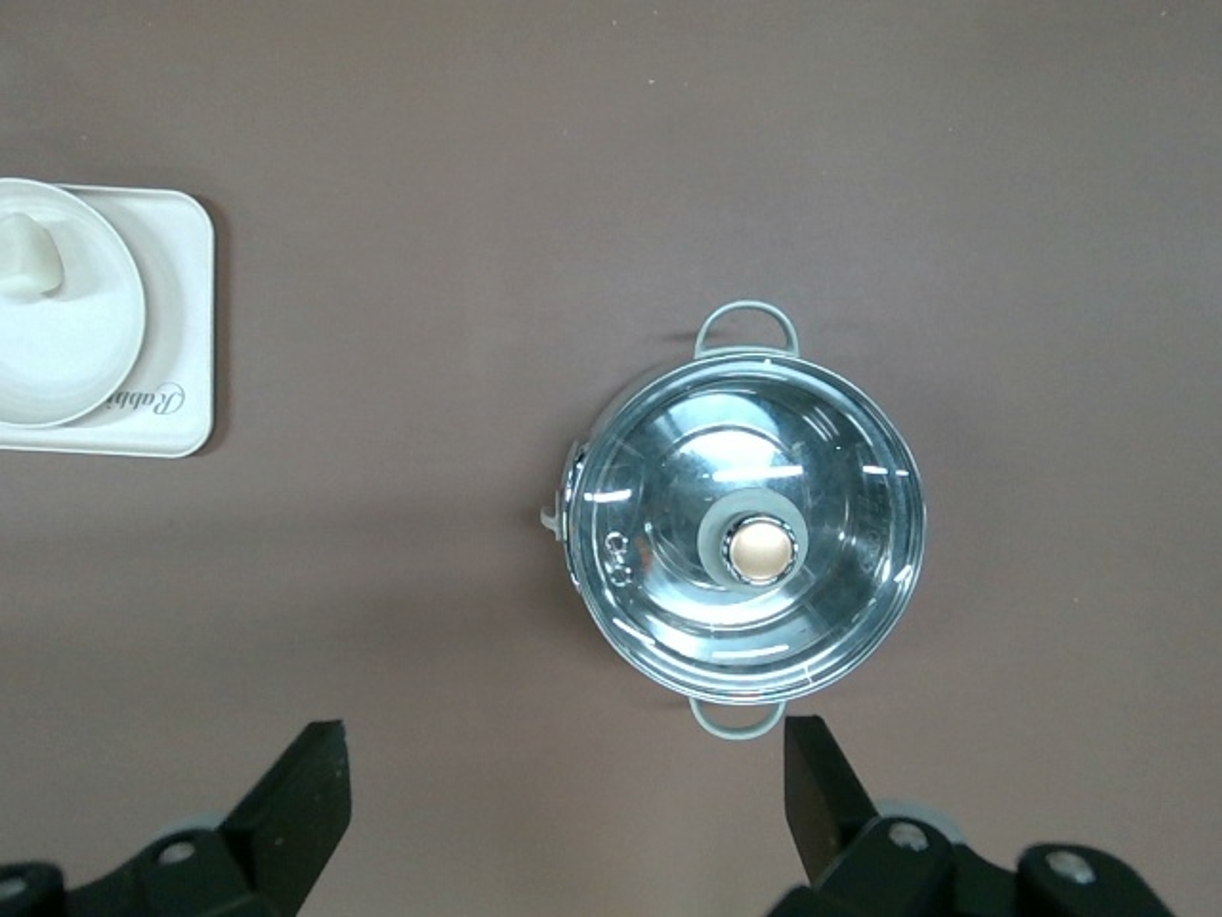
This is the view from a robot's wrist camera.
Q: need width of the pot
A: 24.7 cm
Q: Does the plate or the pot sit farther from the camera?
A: the plate
